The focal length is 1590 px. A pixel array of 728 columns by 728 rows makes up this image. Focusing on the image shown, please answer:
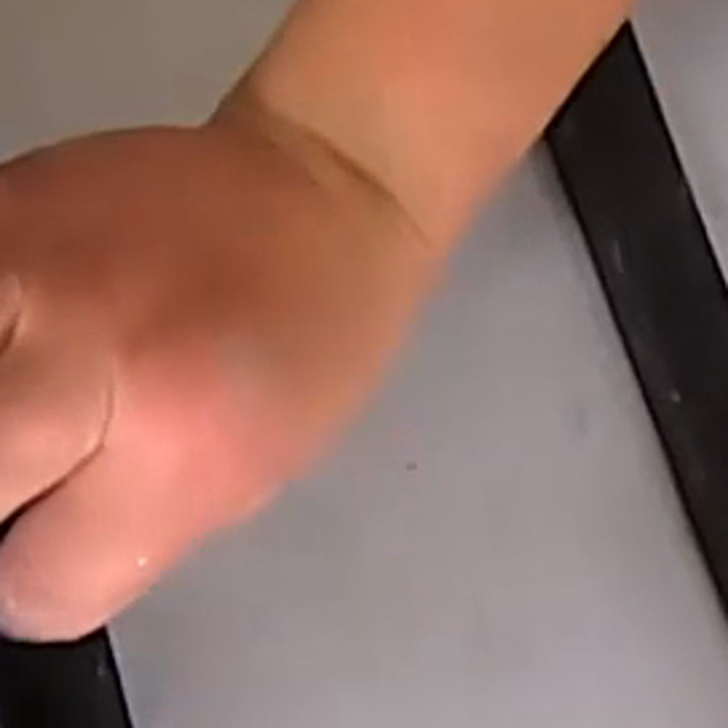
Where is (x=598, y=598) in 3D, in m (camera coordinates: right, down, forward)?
(0.055, 0.056, 0.381)

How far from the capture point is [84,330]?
0.274 m

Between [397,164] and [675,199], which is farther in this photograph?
[675,199]

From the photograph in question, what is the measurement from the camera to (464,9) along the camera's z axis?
310 mm

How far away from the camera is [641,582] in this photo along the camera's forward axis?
0.384 m

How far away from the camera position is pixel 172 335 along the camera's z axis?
279 mm

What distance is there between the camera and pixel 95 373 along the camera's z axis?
27.1 centimetres

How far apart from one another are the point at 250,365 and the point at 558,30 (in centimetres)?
9.2

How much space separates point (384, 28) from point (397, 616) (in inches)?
5.44

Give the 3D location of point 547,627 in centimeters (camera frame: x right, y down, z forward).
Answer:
(4.3, 6.2, 37.8)

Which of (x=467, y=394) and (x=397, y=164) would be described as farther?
(x=467, y=394)

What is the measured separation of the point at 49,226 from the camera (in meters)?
0.288

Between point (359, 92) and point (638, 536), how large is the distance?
137mm

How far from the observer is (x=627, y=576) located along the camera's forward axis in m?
0.383

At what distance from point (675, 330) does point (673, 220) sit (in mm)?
29

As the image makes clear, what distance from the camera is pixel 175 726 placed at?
14.22 inches

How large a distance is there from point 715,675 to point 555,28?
0.519ft

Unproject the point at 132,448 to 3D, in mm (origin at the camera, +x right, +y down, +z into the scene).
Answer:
(-40, 15, 274)

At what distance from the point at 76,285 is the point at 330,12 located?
0.081 m

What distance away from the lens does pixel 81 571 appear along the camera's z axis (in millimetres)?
277
